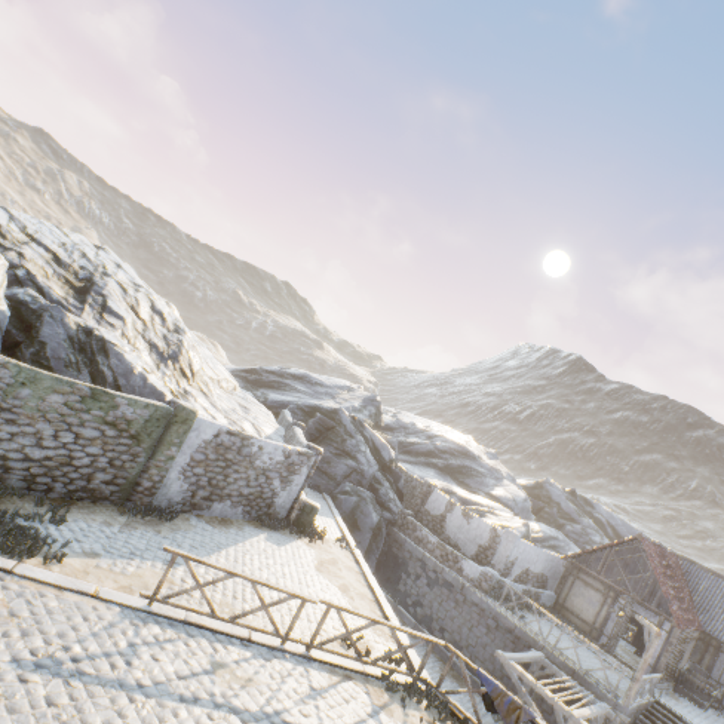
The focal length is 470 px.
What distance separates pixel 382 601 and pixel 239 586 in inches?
201

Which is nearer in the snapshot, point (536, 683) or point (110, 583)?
point (110, 583)

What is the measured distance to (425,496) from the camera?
27131 millimetres

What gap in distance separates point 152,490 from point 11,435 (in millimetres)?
3797

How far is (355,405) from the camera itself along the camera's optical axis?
3459 centimetres

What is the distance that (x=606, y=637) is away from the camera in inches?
858

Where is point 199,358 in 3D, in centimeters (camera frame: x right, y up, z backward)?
(-772, 1, -2391)

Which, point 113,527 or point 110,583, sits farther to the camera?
point 113,527

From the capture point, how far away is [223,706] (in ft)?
25.6

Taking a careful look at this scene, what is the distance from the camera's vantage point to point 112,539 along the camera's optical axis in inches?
460

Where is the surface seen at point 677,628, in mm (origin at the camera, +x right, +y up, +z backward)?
(14727, -12486, -19989)

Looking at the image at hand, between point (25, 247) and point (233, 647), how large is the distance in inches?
657

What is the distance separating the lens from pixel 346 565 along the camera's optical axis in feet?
55.7

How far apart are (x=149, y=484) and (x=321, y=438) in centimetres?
1536

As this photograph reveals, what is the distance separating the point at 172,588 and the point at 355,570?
7879mm

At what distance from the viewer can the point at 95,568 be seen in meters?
10.2

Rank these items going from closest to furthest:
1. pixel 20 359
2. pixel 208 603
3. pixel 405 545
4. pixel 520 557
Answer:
pixel 208 603 < pixel 20 359 < pixel 520 557 < pixel 405 545

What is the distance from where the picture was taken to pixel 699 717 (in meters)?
18.2

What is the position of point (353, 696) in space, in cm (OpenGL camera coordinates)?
(-14, -709, -956)

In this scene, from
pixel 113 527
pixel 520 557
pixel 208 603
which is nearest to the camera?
pixel 208 603

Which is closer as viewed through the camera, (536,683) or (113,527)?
(113,527)

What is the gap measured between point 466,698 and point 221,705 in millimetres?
14715

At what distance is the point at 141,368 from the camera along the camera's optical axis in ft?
53.2
